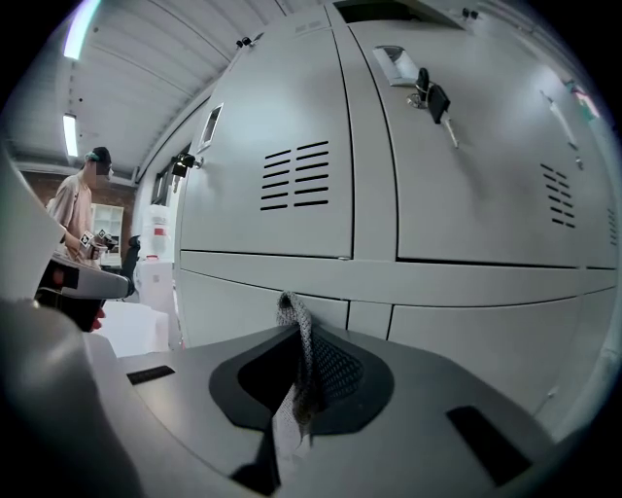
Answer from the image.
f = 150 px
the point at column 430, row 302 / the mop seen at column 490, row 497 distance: Can't see any mop
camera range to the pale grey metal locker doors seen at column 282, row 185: 12 cm
